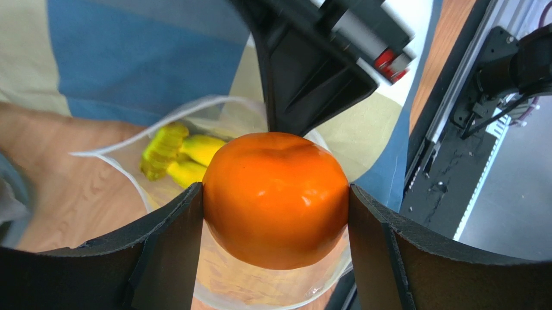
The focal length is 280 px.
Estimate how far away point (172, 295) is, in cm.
9.6
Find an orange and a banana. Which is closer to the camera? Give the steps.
Orange: pixel (277, 184), depth ≈ 12.1 cm
Banana: pixel (186, 171), depth ≈ 29.7 cm
Depths: 12.1 < 29.7
Answer: orange
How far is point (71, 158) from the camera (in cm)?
36.0
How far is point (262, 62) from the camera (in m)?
0.138
